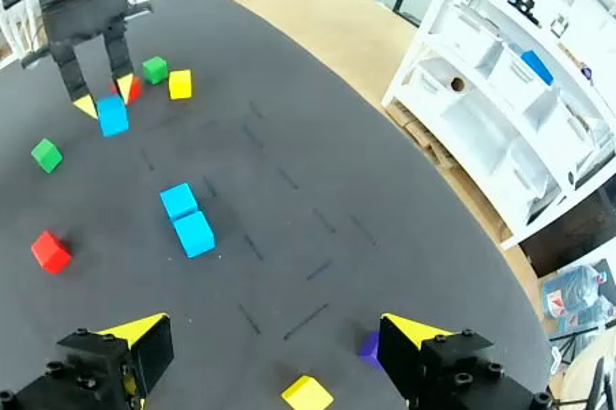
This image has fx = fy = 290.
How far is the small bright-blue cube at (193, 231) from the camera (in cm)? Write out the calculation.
Physical size ≈ 3.9 cm
Edge pixels: (186, 215), (203, 252)
Apparent size = √((203 − 186)² + (252 − 215)²) = 41 px
Distance from the camera = focal length × physical size ÷ apparent size = 290 × 3.9 ÷ 41 = 27.6 cm
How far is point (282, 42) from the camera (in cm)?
48.1
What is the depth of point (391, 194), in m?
0.353
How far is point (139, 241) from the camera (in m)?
0.273
